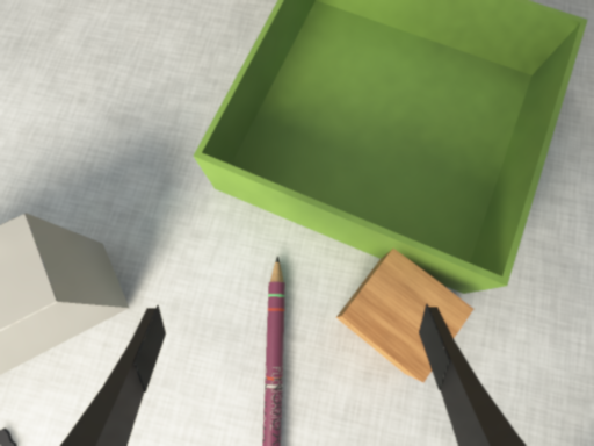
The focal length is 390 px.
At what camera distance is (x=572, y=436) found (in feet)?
0.69

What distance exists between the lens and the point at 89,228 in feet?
0.81

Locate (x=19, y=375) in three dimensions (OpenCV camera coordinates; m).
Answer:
(-0.161, 0.089, 0.224)

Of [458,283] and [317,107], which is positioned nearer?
[458,283]

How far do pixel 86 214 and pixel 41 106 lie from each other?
89mm

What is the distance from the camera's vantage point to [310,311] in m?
0.23

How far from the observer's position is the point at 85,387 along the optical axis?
222 millimetres

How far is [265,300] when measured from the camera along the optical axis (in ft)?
0.76

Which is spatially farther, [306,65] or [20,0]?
[20,0]

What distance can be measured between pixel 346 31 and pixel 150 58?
142mm

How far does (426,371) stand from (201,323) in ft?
0.42

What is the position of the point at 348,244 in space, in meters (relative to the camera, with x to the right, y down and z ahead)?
(0.032, 0.013, 0.238)

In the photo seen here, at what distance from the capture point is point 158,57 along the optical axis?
0.28m

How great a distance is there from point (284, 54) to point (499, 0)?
0.439 ft

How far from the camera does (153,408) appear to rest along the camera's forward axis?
0.718 feet

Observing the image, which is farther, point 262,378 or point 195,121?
point 195,121

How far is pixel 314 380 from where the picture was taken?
22.1 centimetres
